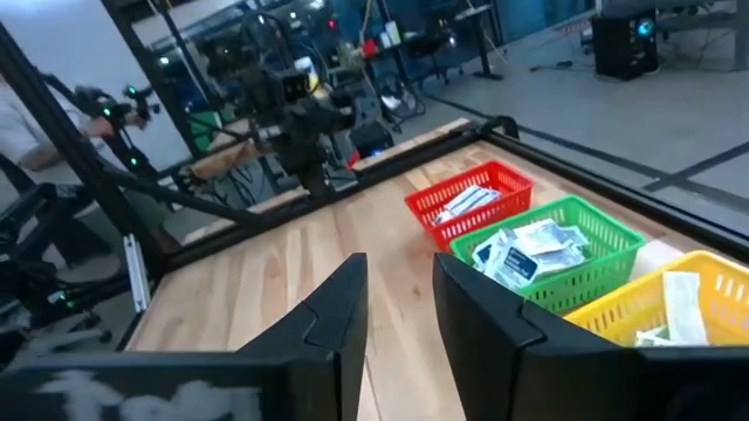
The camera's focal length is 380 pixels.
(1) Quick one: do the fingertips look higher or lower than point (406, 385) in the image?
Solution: higher
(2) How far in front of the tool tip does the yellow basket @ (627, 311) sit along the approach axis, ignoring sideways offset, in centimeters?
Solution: 15.6
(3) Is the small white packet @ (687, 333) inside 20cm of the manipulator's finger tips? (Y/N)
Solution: N
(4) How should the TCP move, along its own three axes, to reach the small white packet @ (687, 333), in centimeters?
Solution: right by 22.7, down by 13.1, forward by 13.9
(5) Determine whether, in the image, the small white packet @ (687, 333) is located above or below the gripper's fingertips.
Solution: below
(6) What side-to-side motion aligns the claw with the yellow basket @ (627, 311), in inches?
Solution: right by 7.5
